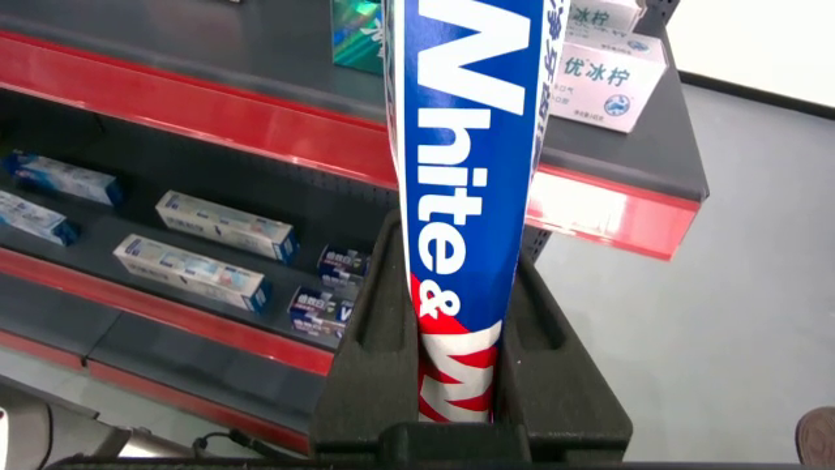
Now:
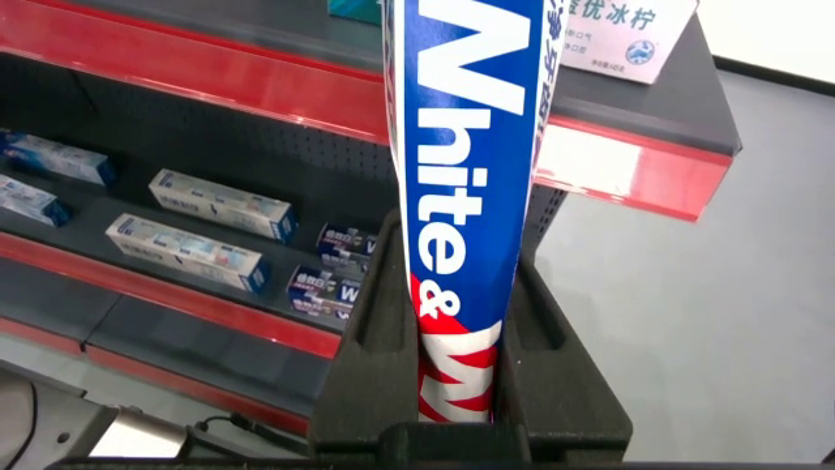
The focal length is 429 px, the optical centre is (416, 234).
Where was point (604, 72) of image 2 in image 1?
[586, 121]
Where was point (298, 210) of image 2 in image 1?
[299, 232]
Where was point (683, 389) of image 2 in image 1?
[679, 408]
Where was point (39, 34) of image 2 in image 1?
[67, 82]
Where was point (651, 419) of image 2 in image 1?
[648, 438]
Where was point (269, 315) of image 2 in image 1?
[270, 334]
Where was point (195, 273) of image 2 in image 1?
[198, 293]
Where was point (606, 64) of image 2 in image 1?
[586, 114]
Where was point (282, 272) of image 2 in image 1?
[283, 292]
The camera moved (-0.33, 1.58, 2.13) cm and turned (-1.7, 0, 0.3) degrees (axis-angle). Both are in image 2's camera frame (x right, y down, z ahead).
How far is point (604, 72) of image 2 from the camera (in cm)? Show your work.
Same point in image 1: (586, 121)
Lens distortion: small
Corrected for the turn = (586, 121) rotated by (1.7, 0, -0.3) degrees = (587, 106)
Disparity in y = 106 - 72 = 34 px
Pixels from centre = 106 - 234 = -128 px
Depth = (focal length * move down - pixels from centre * move ahead) / disparity = (429 * 1.58 - (-128) * 2.13) / 34 = (677.82 - (-272.64)) / 34 = 950.46 / 34 = 28.0 cm
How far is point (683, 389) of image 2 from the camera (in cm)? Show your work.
Same point in image 1: (679, 408)
Lens distortion: small
Corrected for the turn = (679, 408) rotated by (1.7, 0, -0.3) degrees = (677, 392)
Disparity in x = 677 - 683 = -6 px, too small to triangulate
Estimated depth ~ 119.4 cm
